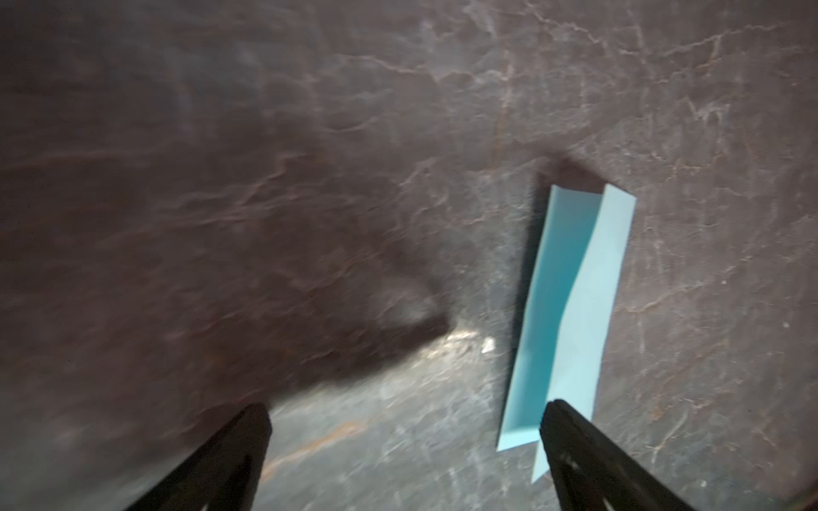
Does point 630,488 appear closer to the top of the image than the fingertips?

No.

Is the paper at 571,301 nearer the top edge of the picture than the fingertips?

Yes.

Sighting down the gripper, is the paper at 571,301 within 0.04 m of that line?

No.

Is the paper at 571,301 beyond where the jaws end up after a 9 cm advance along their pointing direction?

No.

